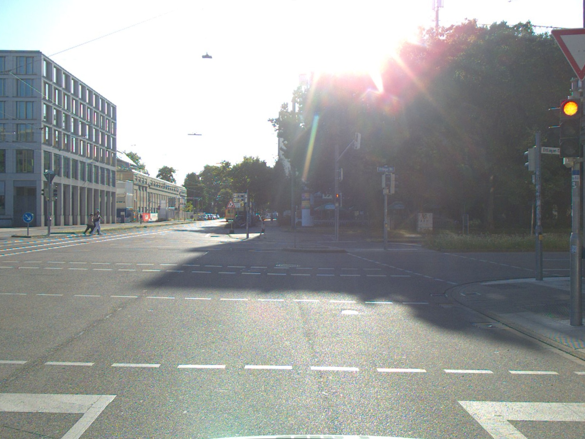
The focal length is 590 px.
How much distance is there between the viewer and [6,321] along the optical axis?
340 inches

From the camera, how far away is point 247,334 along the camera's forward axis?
312 inches

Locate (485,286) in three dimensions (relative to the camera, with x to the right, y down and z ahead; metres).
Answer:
(4.40, 1.47, 13.48)

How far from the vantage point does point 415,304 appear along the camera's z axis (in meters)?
11.1

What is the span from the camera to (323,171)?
47655 mm

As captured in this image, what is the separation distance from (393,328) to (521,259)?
14.0 m

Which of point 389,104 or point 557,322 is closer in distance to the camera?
point 557,322

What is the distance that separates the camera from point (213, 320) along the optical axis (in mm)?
9001

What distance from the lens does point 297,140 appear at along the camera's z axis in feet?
156

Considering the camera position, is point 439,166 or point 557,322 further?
point 439,166

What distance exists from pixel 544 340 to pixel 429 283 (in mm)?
6596

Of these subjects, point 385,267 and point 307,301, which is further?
point 385,267

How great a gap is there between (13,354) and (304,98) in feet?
165

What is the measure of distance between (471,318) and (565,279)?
5.80 meters

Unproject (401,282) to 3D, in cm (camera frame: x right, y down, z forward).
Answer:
(269, 149, 1461)

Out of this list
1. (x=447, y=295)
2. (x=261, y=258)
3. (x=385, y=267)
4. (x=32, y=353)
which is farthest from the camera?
(x=261, y=258)

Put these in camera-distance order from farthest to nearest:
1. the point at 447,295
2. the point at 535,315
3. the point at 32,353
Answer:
the point at 447,295 → the point at 535,315 → the point at 32,353

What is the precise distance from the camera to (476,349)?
734cm

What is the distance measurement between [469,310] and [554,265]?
9.87m

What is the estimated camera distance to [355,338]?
7719mm

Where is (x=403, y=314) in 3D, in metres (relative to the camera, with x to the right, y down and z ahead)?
(1.87, 1.52, 9.96)

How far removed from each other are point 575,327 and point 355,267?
10.0 metres

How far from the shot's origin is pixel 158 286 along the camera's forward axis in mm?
13030
